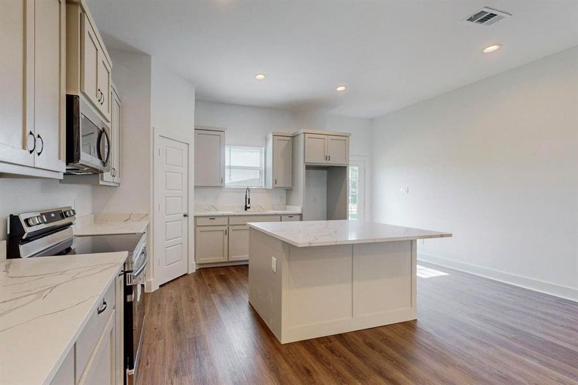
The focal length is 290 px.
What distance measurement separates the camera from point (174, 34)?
312 centimetres

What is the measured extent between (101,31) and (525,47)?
4743mm

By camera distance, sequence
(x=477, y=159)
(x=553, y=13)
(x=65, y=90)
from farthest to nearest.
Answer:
(x=477, y=159)
(x=553, y=13)
(x=65, y=90)

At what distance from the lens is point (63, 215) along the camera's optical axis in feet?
6.97

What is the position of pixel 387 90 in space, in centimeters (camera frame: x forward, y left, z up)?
(491, -165, 171)

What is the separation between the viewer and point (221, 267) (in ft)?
15.8

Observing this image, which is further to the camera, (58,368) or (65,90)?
(65,90)

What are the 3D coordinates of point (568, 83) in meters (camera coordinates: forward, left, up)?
(3.49, -3.33, 1.30)

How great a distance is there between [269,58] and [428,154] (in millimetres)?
3448

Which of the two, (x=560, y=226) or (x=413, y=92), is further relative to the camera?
(x=413, y=92)

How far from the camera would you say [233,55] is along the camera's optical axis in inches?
142

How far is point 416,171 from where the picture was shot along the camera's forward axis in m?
5.66

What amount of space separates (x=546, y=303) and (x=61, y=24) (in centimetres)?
493

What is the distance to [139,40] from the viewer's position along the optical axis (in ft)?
10.7

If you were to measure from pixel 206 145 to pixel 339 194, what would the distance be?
8.51 ft

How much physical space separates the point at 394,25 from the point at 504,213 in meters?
3.07

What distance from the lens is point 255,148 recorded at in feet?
18.7

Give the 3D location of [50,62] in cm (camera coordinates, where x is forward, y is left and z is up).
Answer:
(133, 109, 59)

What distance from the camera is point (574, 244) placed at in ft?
11.3

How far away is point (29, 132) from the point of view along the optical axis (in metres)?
1.11

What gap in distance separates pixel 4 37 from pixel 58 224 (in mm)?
1398

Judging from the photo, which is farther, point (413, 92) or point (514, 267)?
point (413, 92)

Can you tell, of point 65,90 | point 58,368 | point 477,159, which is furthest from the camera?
point 477,159
